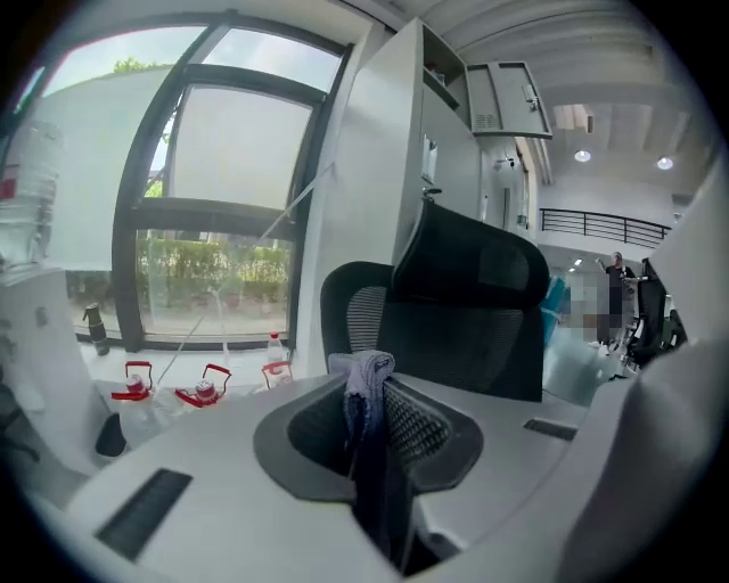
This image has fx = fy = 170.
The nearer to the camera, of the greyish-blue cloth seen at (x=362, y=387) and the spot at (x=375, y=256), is the greyish-blue cloth seen at (x=362, y=387).
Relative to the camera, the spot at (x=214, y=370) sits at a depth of 48.3 cm.
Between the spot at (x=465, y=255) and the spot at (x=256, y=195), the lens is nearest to the spot at (x=465, y=255).
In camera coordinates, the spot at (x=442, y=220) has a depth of 25.3 cm.
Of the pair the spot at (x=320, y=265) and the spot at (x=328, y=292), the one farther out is the spot at (x=320, y=265).
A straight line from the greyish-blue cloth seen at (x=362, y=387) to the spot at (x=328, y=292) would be 16.1 cm long.
